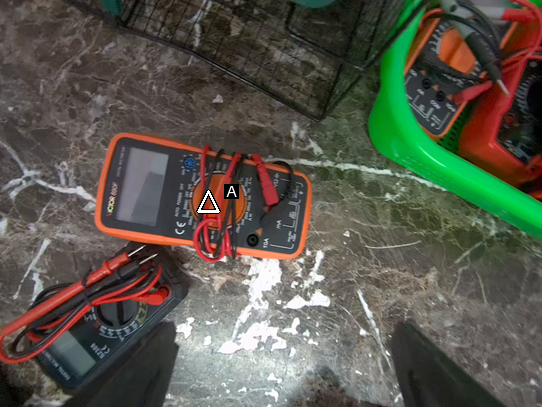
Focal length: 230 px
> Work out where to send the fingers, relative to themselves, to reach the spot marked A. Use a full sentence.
The gripper-frame move from the fingertips to the spot marked A is 6.0 centimetres to the left, 0.6 centimetres up and 10.5 centimetres forward.
